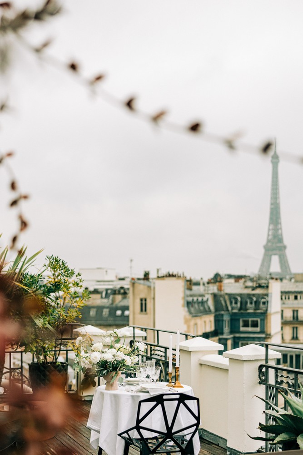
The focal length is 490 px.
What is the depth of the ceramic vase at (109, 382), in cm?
407.8
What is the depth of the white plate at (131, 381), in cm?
435.4
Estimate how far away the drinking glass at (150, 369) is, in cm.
422.3
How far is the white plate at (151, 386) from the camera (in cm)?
410.9
